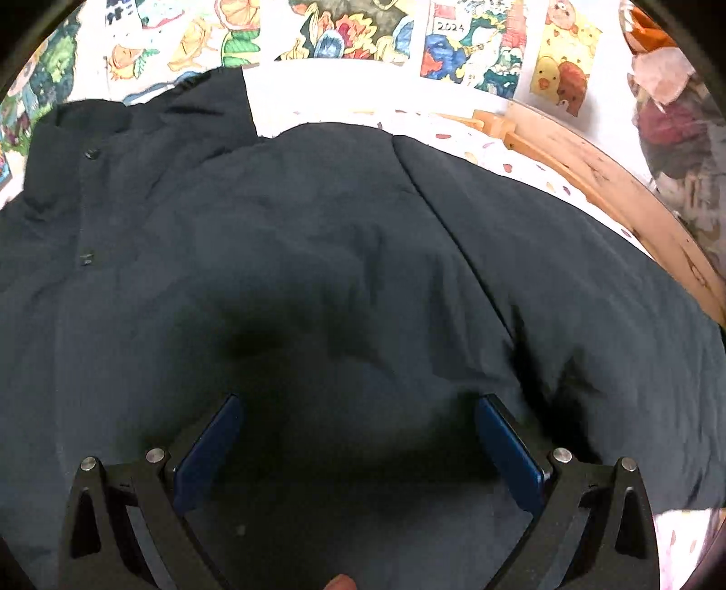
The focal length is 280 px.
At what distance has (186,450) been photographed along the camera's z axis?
66 mm

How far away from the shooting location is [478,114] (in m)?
0.424

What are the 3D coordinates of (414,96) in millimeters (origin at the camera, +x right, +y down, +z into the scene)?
(105, -404, 398)

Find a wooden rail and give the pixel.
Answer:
[603, 181]

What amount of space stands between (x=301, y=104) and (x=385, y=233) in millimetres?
412

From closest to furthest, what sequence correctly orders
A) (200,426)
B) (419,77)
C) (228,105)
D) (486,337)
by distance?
(200,426) < (486,337) < (228,105) < (419,77)

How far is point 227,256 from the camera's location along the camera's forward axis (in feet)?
0.359

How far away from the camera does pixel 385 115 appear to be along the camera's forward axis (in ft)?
0.934

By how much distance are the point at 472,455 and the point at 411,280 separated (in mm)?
73

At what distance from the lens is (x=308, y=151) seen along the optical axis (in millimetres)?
149

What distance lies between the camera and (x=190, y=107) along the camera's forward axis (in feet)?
0.473

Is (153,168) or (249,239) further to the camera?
(153,168)

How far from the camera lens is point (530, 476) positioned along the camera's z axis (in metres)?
0.060

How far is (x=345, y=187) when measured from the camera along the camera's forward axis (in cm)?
13.6

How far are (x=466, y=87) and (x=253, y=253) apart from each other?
571 millimetres

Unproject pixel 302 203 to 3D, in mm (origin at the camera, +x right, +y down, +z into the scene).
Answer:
(-27, -55, 130)

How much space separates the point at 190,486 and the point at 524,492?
100 millimetres

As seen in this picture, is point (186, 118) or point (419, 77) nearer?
point (186, 118)
